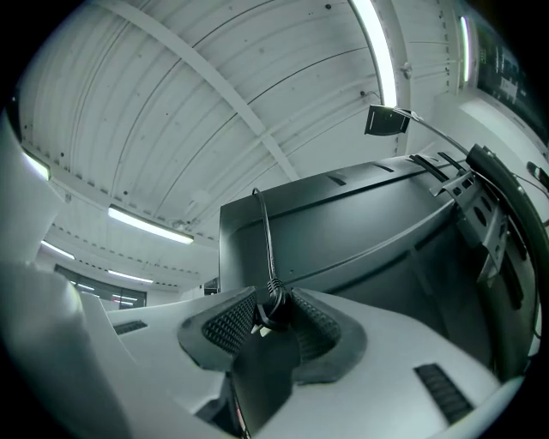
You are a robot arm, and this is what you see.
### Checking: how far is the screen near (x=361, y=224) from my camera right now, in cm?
About 17.9 cm.

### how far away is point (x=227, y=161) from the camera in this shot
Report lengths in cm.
About 133.6 cm.

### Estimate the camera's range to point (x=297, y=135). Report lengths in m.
About 1.257 m.

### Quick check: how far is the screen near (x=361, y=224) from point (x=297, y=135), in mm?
About 1452 mm.

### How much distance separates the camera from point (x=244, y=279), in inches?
About 6.7 in.

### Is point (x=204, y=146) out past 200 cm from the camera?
Nope.

